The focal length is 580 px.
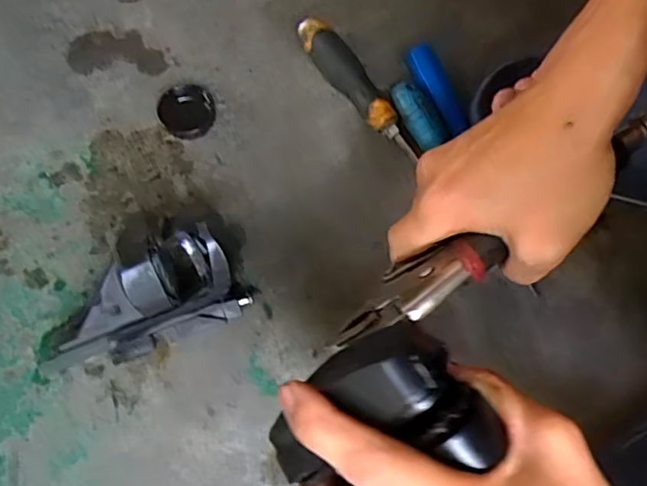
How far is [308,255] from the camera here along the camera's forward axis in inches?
18.05

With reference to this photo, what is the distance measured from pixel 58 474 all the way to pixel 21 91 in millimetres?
302

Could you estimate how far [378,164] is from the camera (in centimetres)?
47.5

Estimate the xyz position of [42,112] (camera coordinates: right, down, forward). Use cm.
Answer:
(-22.9, -10.6, 47.6)

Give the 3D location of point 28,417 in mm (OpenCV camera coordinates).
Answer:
(-203, 120, 403)

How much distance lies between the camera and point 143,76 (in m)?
0.49

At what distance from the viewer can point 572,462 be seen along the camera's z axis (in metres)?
0.23

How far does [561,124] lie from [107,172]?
34.0 centimetres

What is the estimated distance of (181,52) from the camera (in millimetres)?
501

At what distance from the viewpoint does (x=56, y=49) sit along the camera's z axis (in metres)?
0.49

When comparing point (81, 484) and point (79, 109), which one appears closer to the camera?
point (81, 484)

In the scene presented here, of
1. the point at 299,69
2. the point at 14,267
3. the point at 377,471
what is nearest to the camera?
the point at 377,471

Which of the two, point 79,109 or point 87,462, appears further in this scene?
point 79,109

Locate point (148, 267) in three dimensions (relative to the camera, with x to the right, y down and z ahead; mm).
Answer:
(-107, 15, 358)

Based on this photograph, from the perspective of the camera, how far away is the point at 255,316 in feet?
1.42

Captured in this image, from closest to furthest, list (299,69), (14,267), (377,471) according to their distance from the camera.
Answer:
(377,471), (14,267), (299,69)

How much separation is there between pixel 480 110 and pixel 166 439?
357 millimetres

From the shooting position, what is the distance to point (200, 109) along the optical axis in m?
0.48

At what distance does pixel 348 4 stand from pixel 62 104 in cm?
25.6

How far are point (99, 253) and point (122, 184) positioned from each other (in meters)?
0.06

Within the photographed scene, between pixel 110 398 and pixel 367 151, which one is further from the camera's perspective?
pixel 367 151

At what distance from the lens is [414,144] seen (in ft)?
1.55

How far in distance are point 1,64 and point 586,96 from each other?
17.87 inches
